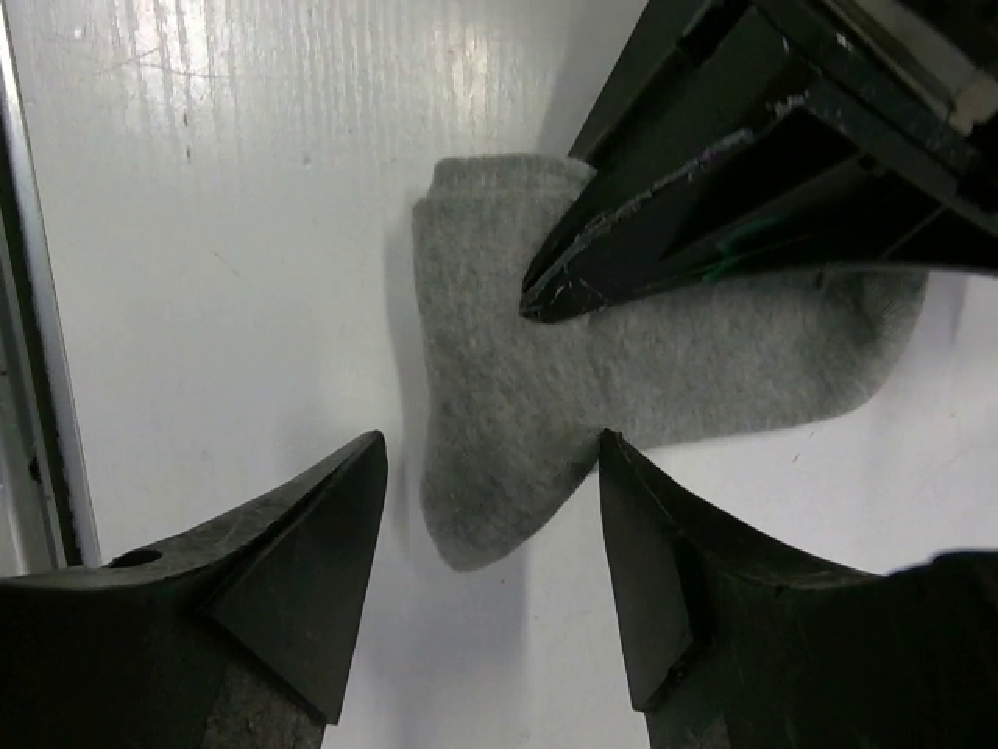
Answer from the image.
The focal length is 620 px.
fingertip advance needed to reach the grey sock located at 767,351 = 5.1 cm
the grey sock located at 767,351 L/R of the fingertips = Right
